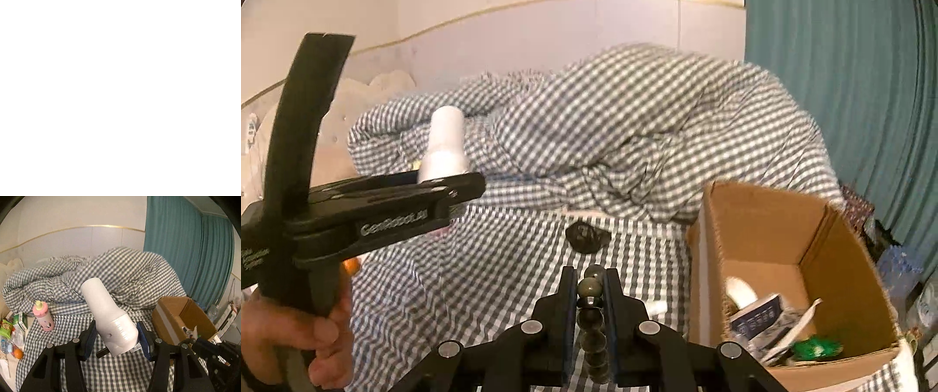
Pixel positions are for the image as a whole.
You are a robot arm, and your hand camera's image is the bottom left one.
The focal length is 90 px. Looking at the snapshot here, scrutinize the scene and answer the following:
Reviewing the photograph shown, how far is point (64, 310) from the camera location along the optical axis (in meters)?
0.43

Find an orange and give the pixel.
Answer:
[18,353]

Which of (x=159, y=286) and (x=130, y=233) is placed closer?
(x=159, y=286)

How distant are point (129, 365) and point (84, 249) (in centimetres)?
126.3

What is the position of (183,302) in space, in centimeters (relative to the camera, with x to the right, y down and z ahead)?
(36.4, 2.0, 41.7)

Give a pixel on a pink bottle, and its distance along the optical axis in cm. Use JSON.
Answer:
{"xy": [43, 318], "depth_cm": 31.1}

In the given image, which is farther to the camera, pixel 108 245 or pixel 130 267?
pixel 108 245

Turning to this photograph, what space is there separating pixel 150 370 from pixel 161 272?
0.52 meters

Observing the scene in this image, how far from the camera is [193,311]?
0.37 metres

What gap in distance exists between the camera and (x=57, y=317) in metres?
0.43

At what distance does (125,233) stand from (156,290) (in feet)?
3.24

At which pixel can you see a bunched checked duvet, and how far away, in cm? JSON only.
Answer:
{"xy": [120, 274], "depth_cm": 42.6}

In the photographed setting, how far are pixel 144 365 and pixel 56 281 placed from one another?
567 millimetres

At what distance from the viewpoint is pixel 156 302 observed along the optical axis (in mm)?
490

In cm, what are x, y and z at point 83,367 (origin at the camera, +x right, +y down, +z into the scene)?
(-11.8, 24.2, 24.7)

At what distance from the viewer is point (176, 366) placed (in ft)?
0.17

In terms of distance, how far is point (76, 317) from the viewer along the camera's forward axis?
17.98 inches

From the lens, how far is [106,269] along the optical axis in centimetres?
40.5

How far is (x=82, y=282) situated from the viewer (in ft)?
1.29
